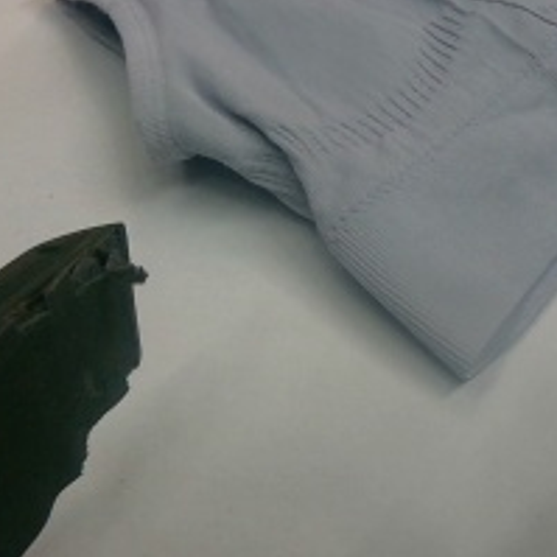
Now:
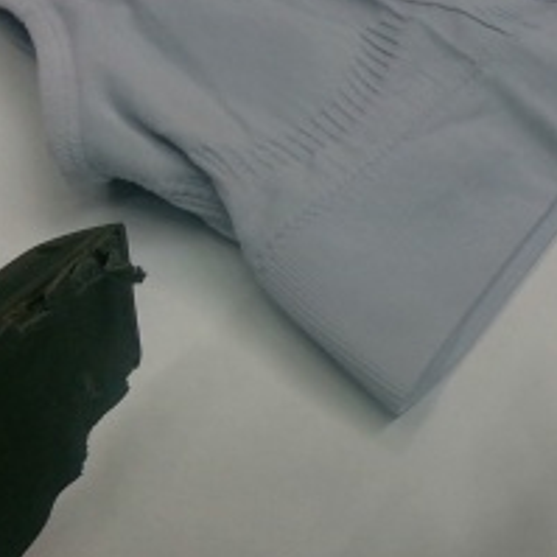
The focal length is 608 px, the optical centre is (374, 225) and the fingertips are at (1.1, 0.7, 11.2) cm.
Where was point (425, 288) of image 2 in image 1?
[489, 264]
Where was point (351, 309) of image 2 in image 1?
[420, 280]
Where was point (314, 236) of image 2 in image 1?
[385, 212]
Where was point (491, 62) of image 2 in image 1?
[550, 56]
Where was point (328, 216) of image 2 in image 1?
[398, 194]
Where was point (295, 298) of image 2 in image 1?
[367, 267]
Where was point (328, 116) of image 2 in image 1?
[395, 102]
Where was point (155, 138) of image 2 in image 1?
[235, 118]
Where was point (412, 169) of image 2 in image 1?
[476, 154]
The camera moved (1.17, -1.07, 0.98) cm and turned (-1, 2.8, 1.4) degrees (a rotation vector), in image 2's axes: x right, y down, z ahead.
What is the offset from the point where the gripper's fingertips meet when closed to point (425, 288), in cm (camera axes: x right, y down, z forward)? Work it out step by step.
In image 1: (489, 264)
Lens distortion: small
With the camera's turn undone = (489, 264) rotated by (1, -2.8, -1.4) degrees = (459, 251)
Parallax in y = 251 - 288 = -37 px
Pixels from centre = 251 - 225 = 26 px
Depth = (focal length * move down - pixels from centre * move ahead) / parallax = (608 * (-1.07) - 26 * 0.98) / (-37) = (-650.56 - 25.48) / (-37) = -676.04 / (-37) = 18.3 cm
Right of the camera = (x - centre x) * depth / focal length = (425 - 374) * 18.3 / 608 = 1.5 cm
Down from the camera = (y - centre y) * depth / focal length = (288 - 225) * 18.3 / 608 = 1.9 cm
From the fingertips = (right, down, depth) - fingertips = (1.5, 1.9, 18.3) - (1.1, 0.7, 11.2) = (0.4, 1.2, 7.1) cm
If I closed now, would that point be between the fingertips? no
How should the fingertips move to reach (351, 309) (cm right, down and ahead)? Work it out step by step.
In image 1: (420, 280)
Lens distortion: small
With the camera's turn undone = (420, 280) rotated by (1, -2.8, -1.4) degrees = (391, 268)
Parallax in y = 268 - 309 = -41 px
Pixels from centre = 268 - 225 = 43 px
Depth = (focal length * move down - pixels from centre * move ahead) / parallax = (608 * (-1.07) - 43 * 0.98) / (-41) = (-650.56 - 42.14) / (-41) = -692.7 / (-41) = 16.9 cm
Right of the camera = (x - centre x) * depth / focal length = (351 - 374) * 16.9 / 608 = -0.6 cm
Down from the camera = (y - centre y) * depth / focal length = (309 - 225) * 16.9 / 608 = 2.3 cm
From the fingertips = (right, down, depth) - fingertips = (-0.6, 2.3, 16.9) - (1.1, 0.7, 11.2) = (-1.7, 1.6, 5.7) cm
If I closed now, would that point be between the fingertips? no
